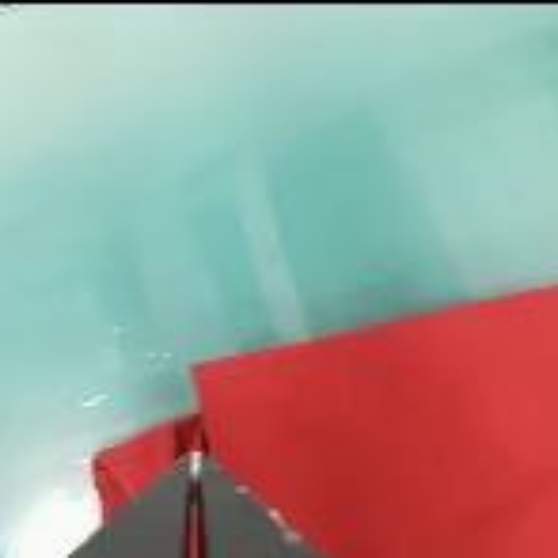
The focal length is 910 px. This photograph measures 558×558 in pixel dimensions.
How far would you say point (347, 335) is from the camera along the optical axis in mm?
457

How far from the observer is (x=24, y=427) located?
0.464 meters

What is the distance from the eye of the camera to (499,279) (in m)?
0.497

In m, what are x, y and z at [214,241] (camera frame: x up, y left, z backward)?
(0.021, 0.035, -0.499)

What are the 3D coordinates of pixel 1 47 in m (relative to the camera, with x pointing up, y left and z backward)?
(0.135, 0.161, -0.530)

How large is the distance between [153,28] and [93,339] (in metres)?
0.190

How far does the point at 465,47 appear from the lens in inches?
21.27

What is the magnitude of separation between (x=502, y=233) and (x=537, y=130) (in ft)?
0.213

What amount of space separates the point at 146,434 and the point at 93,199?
0.452 ft

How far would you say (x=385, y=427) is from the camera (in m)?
0.432

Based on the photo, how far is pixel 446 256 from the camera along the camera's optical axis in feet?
1.642

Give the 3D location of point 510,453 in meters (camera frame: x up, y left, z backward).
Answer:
(-0.080, -0.106, -0.424)

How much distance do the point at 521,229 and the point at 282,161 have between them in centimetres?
13.5

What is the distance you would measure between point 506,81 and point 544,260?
107mm

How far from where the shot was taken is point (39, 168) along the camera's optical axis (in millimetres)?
508

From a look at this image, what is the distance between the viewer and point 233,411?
0.441m

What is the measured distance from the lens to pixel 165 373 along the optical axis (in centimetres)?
47.6

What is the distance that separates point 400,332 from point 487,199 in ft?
0.340
